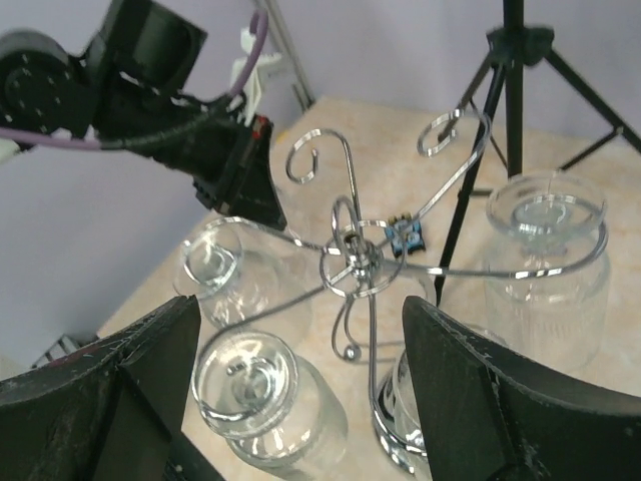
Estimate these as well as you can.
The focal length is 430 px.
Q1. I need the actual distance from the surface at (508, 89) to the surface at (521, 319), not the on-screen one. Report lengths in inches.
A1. about 13.4 inches

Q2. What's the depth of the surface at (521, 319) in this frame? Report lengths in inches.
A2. about 9.8 inches

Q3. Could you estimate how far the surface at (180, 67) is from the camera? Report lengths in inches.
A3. about 13.2 inches

